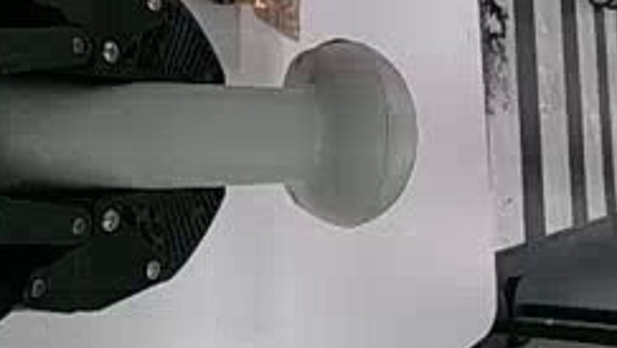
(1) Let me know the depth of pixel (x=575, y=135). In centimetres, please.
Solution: 348.7 cm.
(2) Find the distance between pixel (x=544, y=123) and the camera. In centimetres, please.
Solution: 300.4 cm.
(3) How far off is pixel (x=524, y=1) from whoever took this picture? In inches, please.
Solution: 111.9 in.
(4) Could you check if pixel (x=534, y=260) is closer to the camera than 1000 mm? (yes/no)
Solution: No.
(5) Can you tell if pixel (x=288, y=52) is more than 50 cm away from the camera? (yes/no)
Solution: No.
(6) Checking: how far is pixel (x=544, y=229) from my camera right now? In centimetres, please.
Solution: 293.1 cm.
